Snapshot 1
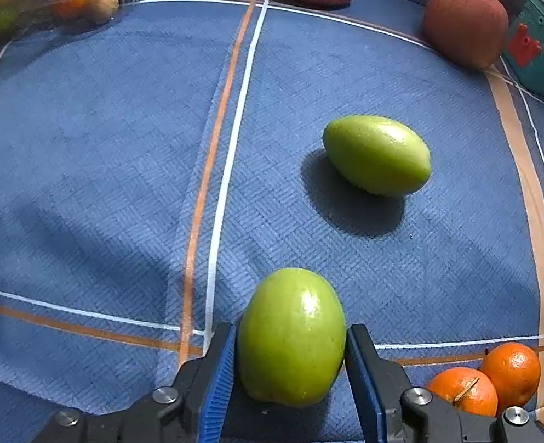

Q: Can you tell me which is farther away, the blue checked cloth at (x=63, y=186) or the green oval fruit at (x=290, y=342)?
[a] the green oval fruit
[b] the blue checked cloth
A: [b]
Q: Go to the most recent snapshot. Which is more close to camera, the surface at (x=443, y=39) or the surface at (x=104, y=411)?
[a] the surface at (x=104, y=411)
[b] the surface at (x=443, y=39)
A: [a]
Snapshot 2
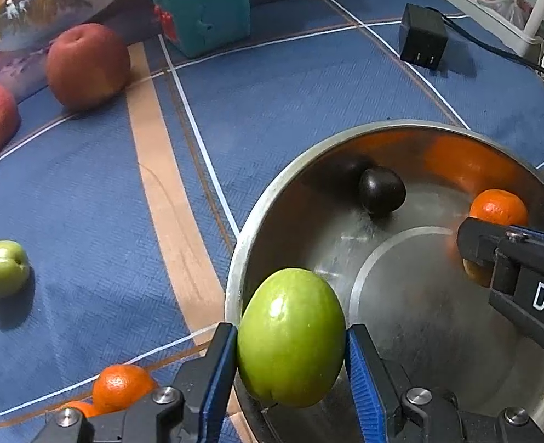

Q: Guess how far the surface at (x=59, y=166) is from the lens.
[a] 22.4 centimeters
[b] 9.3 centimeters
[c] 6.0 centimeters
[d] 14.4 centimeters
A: [a]
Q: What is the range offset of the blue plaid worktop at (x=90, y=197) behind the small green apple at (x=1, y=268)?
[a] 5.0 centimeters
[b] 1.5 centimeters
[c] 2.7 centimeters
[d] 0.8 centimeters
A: [a]
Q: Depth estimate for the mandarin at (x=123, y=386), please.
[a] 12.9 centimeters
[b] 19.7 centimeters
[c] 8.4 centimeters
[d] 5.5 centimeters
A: [a]
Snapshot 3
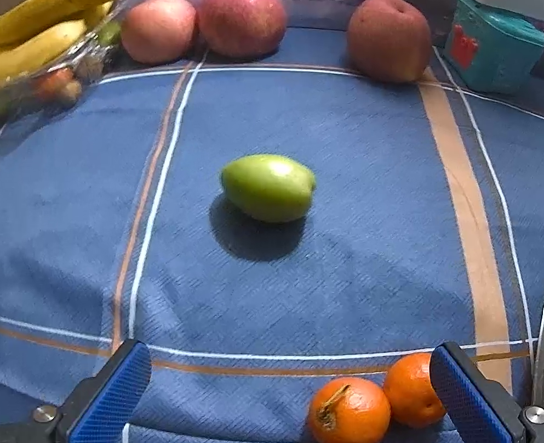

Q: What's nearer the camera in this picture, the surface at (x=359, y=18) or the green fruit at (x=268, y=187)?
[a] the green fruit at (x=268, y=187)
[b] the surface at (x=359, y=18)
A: [a]
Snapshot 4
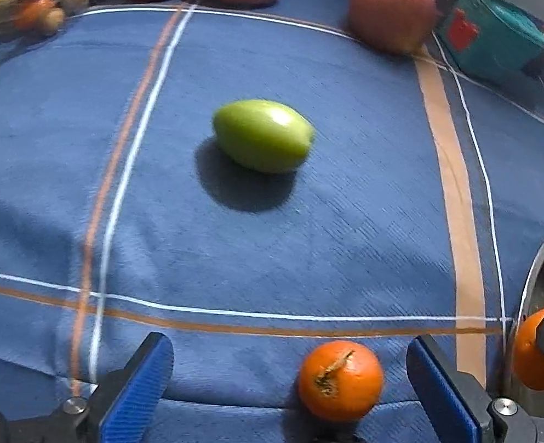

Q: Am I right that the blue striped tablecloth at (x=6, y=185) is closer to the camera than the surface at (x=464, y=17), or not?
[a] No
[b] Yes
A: [b]
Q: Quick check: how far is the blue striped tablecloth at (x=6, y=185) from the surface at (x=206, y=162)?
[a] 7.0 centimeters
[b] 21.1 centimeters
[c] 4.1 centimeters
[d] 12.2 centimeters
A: [d]
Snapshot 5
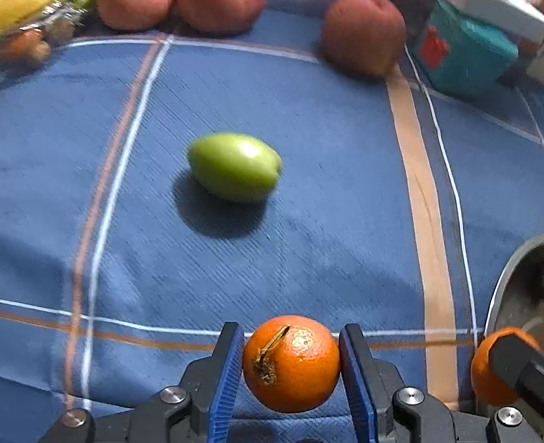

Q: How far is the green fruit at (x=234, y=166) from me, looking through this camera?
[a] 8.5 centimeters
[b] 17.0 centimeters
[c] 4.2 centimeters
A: [b]
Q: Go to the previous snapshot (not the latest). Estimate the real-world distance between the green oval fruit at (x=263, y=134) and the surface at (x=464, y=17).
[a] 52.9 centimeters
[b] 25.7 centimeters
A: [b]
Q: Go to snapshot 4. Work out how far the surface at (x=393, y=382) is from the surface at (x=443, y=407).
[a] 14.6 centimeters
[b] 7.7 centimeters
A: [b]
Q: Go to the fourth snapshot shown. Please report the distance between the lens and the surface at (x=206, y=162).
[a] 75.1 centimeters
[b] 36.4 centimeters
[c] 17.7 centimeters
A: [c]
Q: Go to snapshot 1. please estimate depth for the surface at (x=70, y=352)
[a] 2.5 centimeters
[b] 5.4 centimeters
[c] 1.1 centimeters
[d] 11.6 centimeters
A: [d]
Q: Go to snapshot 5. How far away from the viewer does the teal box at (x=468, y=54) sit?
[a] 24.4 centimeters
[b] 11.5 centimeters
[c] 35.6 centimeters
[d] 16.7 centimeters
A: [a]
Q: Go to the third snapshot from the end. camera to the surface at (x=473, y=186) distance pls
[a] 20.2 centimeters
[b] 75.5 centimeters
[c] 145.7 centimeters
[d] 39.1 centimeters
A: [a]
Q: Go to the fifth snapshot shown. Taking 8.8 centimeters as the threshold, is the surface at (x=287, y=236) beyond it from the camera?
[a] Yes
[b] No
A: [a]
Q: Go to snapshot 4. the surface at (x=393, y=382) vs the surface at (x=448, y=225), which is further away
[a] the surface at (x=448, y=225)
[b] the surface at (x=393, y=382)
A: [a]
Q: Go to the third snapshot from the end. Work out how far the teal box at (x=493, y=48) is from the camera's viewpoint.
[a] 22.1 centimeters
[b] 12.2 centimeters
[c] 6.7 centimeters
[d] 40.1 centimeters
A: [a]
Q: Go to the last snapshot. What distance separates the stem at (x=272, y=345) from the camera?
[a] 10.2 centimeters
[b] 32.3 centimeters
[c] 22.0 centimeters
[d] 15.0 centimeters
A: [a]
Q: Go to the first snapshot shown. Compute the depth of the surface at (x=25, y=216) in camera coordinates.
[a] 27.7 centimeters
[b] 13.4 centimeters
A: [b]
